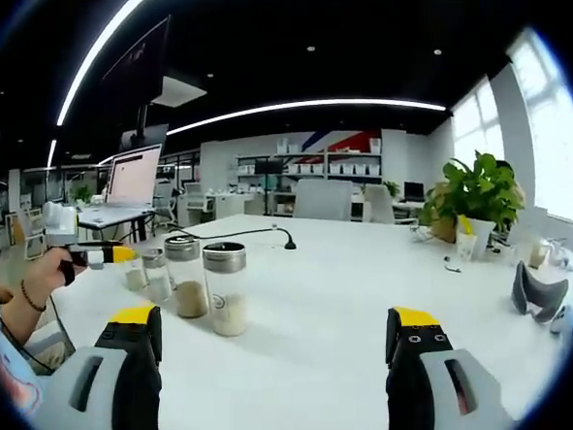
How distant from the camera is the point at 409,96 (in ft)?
10.049

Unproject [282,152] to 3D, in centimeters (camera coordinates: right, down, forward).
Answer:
(-9.6, -170.9, 545.6)

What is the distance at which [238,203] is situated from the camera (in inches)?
152.51

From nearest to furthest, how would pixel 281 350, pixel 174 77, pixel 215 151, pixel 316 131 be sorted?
1. pixel 281 350
2. pixel 174 77
3. pixel 316 131
4. pixel 215 151

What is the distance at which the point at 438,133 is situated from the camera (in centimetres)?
354.9

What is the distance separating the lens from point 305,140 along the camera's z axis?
5326mm

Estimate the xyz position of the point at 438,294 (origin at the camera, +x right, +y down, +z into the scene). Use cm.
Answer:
(32.1, 16.3, 31.5)

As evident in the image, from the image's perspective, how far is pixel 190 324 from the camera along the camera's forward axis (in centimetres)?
25.1

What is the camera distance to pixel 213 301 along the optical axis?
234 millimetres

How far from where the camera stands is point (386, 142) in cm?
459.5

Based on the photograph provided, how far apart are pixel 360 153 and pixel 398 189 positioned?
82.07 inches

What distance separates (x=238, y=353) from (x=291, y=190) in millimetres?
5434

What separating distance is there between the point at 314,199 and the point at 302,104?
2789 mm

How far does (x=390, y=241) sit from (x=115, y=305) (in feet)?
2.870

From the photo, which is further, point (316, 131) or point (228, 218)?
point (316, 131)

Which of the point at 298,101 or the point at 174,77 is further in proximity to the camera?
the point at 298,101

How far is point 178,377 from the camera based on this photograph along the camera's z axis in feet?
0.489

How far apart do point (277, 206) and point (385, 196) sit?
3.806 m

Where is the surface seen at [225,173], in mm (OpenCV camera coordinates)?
(-1813, -1252, 5832)

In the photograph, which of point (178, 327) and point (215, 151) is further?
point (215, 151)

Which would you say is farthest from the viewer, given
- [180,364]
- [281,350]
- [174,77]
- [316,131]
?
[316,131]

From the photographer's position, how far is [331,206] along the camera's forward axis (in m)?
1.533

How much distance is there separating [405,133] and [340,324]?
18.374 feet
